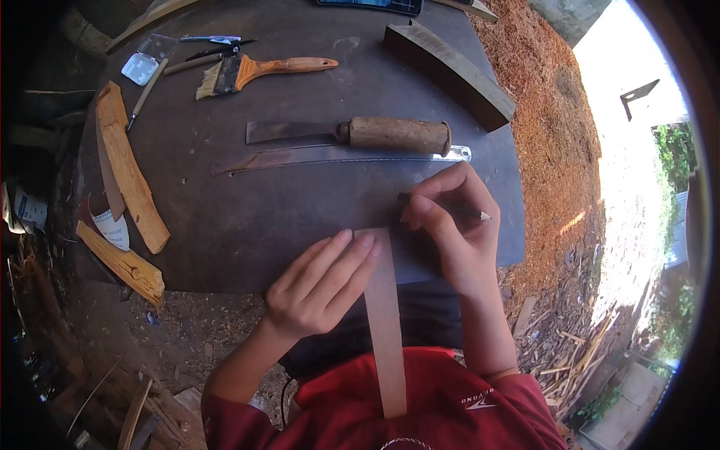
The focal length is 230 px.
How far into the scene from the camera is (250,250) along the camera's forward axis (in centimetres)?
22.4

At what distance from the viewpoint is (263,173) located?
0.224 m

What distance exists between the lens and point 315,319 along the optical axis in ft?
0.637

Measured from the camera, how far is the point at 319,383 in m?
0.324

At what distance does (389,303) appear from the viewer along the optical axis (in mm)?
230

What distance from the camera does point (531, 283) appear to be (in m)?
1.075

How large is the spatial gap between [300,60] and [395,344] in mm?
347

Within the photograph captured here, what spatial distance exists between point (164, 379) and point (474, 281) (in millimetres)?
1958

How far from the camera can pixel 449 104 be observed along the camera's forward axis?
24.9 centimetres

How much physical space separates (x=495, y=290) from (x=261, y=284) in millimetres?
246

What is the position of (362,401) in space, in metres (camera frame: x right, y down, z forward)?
(0.012, 0.260, 0.270)

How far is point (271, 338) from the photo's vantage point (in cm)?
23.9

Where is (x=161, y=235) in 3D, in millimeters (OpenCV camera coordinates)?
(-220, 11, 193)

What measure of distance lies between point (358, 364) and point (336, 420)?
112mm

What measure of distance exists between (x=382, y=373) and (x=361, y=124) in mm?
273

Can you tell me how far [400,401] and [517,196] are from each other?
319 millimetres

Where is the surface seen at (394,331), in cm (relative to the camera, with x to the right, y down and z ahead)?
(4.3, 11.5, 23.2)

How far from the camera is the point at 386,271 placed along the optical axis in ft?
0.756
